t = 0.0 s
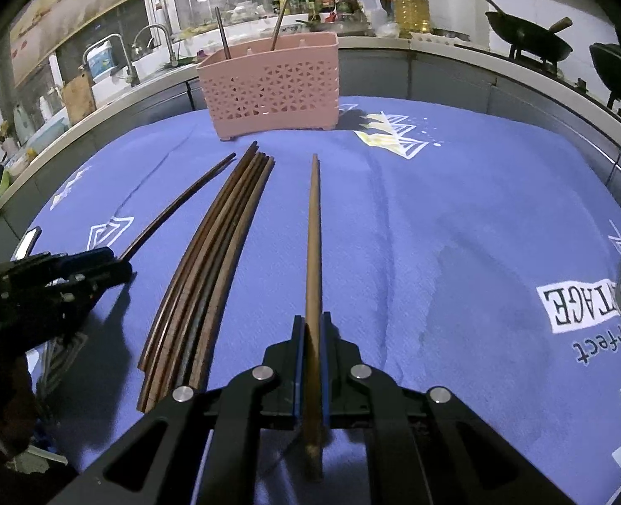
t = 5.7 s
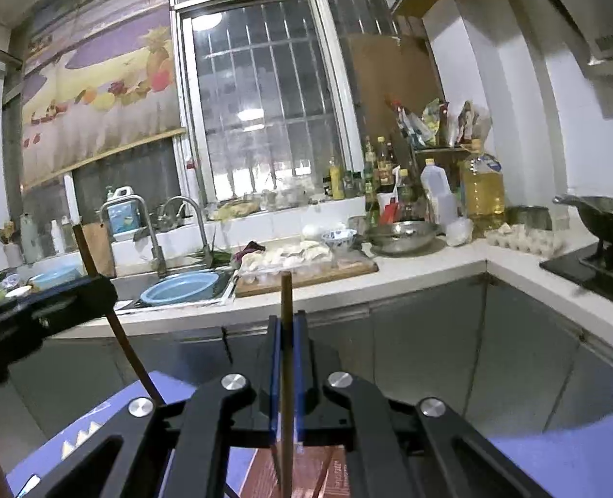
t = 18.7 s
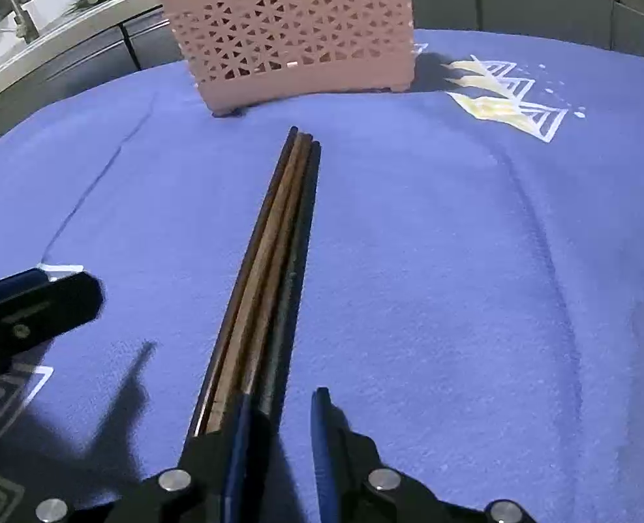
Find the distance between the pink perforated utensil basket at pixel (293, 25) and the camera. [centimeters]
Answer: 23
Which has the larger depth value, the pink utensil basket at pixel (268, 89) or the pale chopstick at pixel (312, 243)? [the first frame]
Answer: pink utensil basket
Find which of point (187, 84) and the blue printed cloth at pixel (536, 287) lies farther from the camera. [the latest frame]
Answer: point (187, 84)
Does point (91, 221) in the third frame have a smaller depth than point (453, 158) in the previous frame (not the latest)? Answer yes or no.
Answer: yes
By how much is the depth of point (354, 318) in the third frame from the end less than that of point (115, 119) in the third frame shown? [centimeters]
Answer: 20
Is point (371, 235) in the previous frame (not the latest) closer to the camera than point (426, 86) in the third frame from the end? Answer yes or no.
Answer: no
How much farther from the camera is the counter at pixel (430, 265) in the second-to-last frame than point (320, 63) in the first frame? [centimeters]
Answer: 56
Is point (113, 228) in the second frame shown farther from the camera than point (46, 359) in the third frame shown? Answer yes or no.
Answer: yes
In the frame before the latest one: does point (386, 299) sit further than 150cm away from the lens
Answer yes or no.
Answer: no
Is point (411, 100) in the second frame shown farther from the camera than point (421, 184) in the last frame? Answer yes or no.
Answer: yes
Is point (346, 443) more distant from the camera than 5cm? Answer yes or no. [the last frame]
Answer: yes
